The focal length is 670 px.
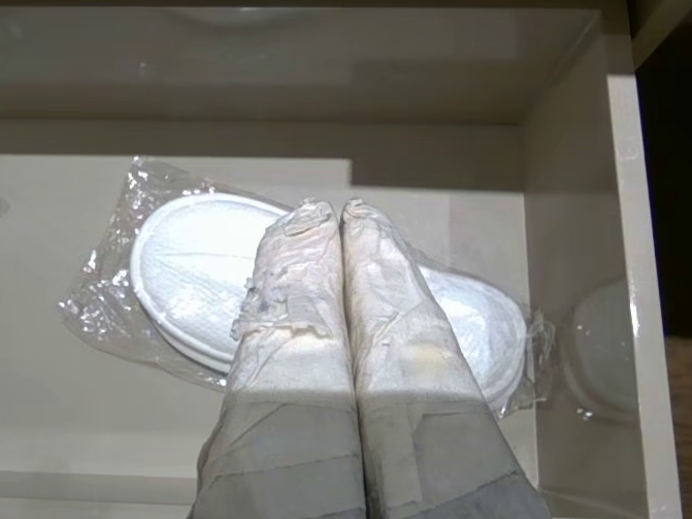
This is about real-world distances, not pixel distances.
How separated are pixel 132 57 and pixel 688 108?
0.862 metres

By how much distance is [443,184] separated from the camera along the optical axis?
520mm

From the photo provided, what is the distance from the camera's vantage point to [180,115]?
511mm

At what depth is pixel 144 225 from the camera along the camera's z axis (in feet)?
1.526

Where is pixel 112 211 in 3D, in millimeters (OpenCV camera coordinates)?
(-179, -37, 496)

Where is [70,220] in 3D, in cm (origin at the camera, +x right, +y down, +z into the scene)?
(-21.1, -3.0, 49.2)

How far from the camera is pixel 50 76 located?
0.439m

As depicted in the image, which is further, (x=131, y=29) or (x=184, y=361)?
(x=184, y=361)

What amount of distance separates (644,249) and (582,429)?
4.60 inches

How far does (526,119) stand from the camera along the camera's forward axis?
0.515 metres

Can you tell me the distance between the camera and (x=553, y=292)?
0.460m

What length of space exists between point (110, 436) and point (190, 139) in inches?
9.19

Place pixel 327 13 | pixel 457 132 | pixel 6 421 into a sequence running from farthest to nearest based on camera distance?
1. pixel 457 132
2. pixel 6 421
3. pixel 327 13

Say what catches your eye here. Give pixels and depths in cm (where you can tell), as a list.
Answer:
- glossy cream drawer [132, 510]
- plastic-wrapped white slipper [194, 266]: 45.3 cm

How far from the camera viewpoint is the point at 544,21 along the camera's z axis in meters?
0.383

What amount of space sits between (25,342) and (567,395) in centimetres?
37.6

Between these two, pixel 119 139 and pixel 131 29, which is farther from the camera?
pixel 119 139

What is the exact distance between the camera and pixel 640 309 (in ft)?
1.174
